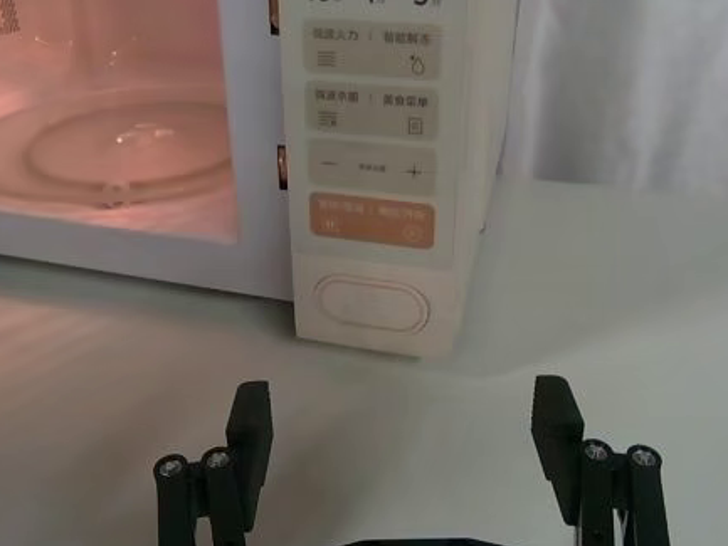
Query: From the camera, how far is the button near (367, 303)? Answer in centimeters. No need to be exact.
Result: 32 centimeters
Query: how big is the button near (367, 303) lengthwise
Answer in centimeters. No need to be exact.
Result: 6 centimeters
